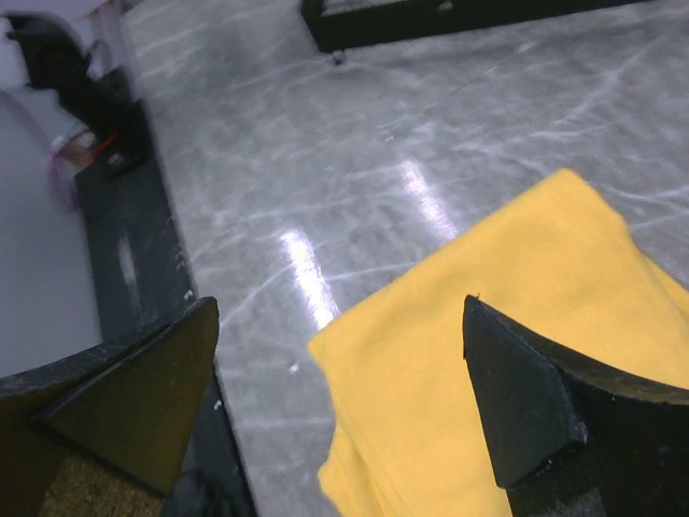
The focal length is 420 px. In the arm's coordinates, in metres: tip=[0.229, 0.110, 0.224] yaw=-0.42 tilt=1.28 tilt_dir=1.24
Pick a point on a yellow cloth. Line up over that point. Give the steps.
Yellow cloth: pixel (553, 259)
Where the gripper would land: (424, 374)
Error right in the image ≈ 0.101 m
Error up in the image ≈ 0.076 m
Image right, in the arm's axes = (cos(yaw), sin(yaw)) = (cos(-0.42), sin(-0.42)) = (0.913, -0.408)
Image up, in the arm's axes = (-sin(yaw), cos(yaw)) = (0.408, 0.913)
Move = error right · image right + error up · image up = 0.101 · (0.913, -0.408) + 0.076 · (0.408, 0.913) = (0.123, 0.028) m
New position = tip + move = (0.229, 0.110) + (0.123, 0.028) = (0.352, 0.138) m
Length of the move = √(0.123² + 0.028²) = 0.126 m
Already lined up (within 0.02 m)? 0.126 ≥ 0.02, so no
